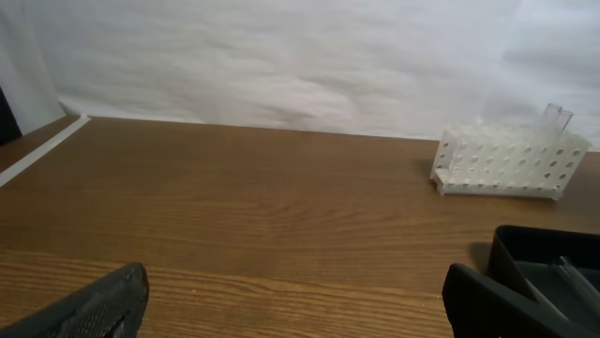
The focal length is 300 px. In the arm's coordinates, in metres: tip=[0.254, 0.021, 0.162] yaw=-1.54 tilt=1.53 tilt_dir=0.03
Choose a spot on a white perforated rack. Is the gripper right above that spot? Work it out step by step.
White perforated rack: at (497, 160)
Spot straight below the gripper: below the picture
Error right in the picture: about 0.271 m
Error up in the picture: about 0.328 m
Picture right, in the arm's axes = (cos(yaw), sin(yaw)) = (cos(-1.54), sin(-1.54)) = (0.031, -1.000)
Picture up, in the arm's axes = (-sin(yaw), cos(yaw)) = (1.000, 0.031)
Move = error right * picture right + error up * picture up = 0.271 * (0.031, -1.000) + 0.328 * (1.000, 0.031) = (0.336, -0.261) m
Goal = tip + move = (0.254, 0.021) + (0.336, -0.261) = (0.590, -0.240) m
Distance to move = sqrt(0.336^2 + (-0.261)^2) = 0.425 m
Lined up (within 0.02 m)? 0.425 >= 0.02, so no
